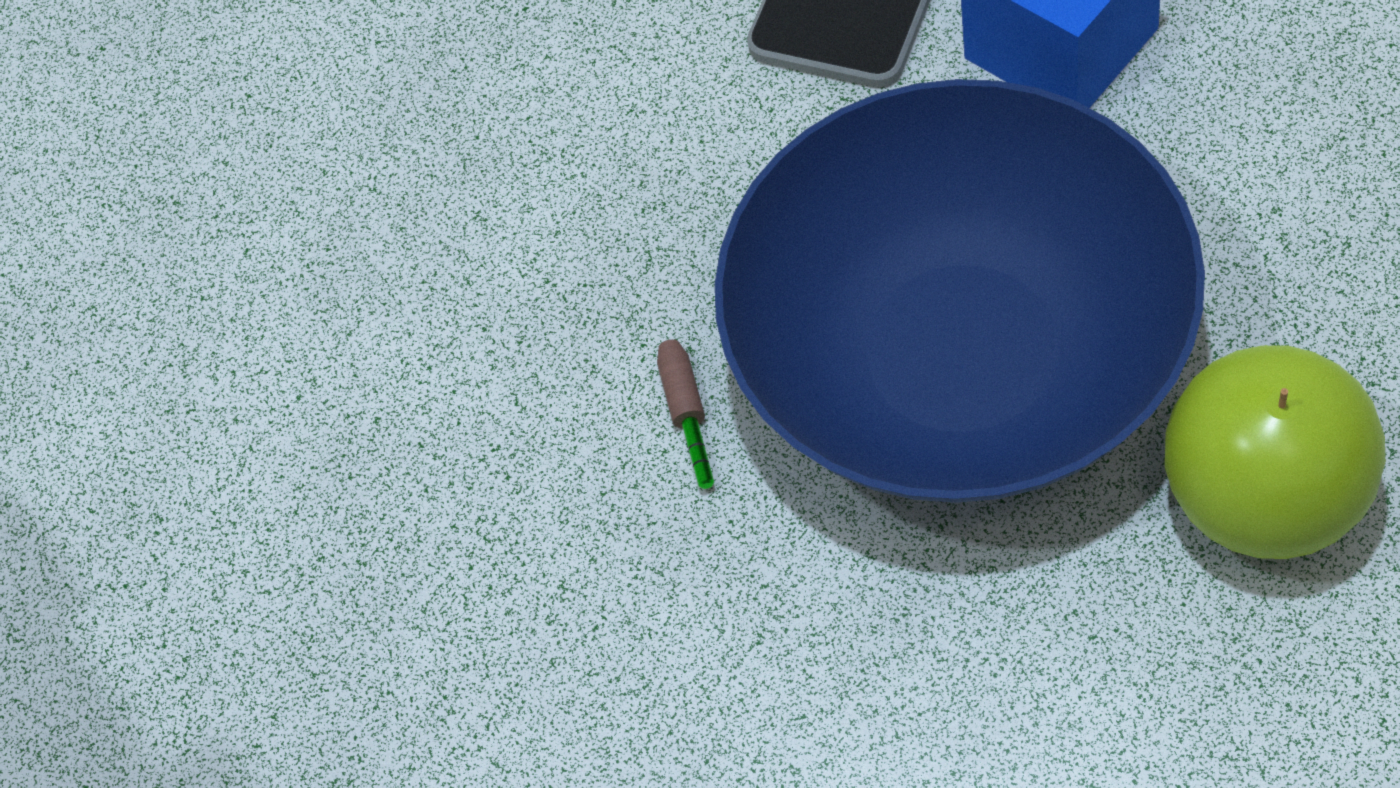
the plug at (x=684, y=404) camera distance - 0.878 metres.
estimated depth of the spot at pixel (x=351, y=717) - 0.850 metres.
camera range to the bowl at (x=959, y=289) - 0.896 metres.
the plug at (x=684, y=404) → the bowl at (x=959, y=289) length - 0.119 metres.
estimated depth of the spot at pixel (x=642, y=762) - 0.825 metres.
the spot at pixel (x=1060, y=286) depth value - 0.888 metres.
